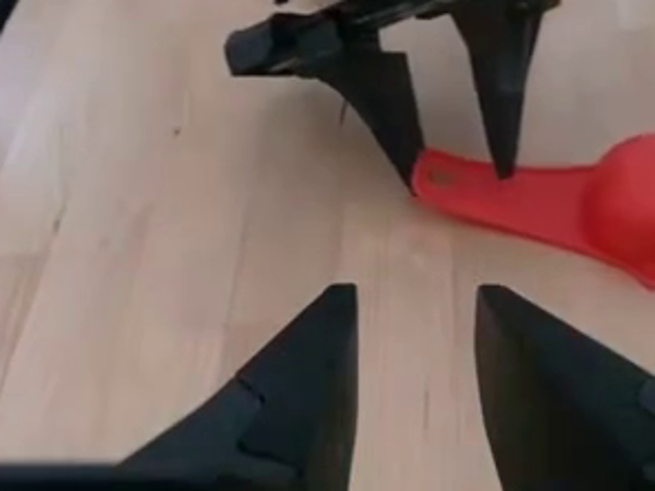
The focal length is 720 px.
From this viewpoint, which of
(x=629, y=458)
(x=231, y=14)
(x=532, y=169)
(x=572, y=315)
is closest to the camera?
(x=629, y=458)

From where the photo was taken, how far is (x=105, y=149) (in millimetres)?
384

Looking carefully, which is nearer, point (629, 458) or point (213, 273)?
point (629, 458)

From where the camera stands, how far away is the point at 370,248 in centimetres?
31.4

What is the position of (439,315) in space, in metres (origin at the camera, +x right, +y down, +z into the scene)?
(0.045, 0.028, 0.289)

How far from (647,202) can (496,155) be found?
6.3cm

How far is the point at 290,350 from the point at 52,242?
0.30m

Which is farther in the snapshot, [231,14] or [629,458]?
[231,14]

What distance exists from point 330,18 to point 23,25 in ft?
0.87

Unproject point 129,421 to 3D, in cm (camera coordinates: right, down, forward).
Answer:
(-7.7, 6.9, 29.0)

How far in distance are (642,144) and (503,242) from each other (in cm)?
6.9

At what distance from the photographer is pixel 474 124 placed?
0.34 meters

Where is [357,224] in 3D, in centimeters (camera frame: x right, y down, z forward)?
(1.4, -1.0, 32.3)

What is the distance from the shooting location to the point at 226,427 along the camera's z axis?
6.6 cm

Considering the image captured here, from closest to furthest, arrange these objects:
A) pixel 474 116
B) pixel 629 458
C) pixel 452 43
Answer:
pixel 629 458 < pixel 474 116 < pixel 452 43

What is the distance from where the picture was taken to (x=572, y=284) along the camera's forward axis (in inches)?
11.23

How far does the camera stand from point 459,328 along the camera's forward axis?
284mm

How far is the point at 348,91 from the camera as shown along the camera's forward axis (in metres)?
0.31

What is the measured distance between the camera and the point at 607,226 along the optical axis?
278 millimetres

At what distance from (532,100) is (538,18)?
0.06 metres

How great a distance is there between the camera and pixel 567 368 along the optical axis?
7.8 cm

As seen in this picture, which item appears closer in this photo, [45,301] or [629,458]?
[629,458]
